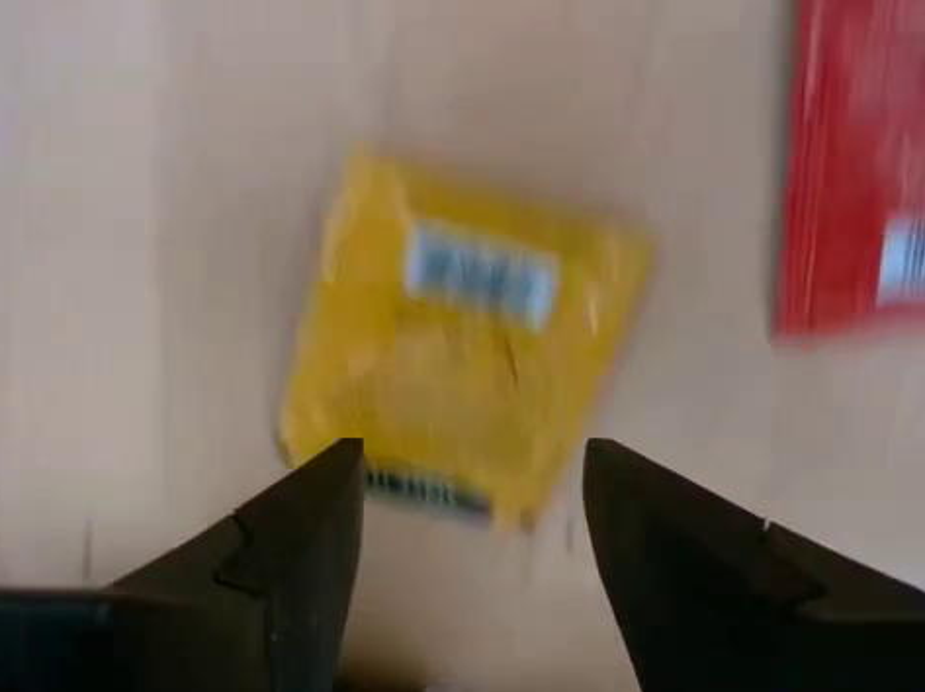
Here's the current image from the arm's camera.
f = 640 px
- shift to point the gripper at the red sachet seen at (x=914, y=157): 91 mm right, 50 mm up
- remaining stroke from the gripper tips to the yellow sachet seen at (x=454, y=362): 37 mm
- fingertips to the red sachet seen at (x=914, y=157) along approach axis: 33 mm
- EE-frame vertical error the yellow sachet seen at (x=454, y=362): 6 mm up
